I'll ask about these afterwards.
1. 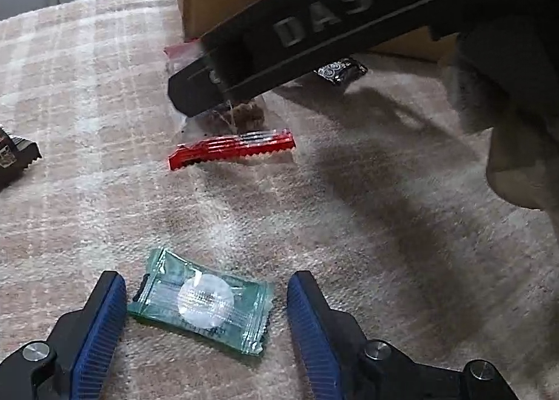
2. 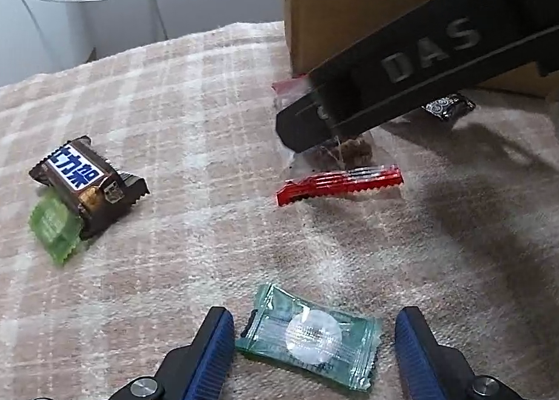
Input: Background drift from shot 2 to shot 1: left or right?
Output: left
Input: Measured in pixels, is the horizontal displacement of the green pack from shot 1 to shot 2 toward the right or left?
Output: right
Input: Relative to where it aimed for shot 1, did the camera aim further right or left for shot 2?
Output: left
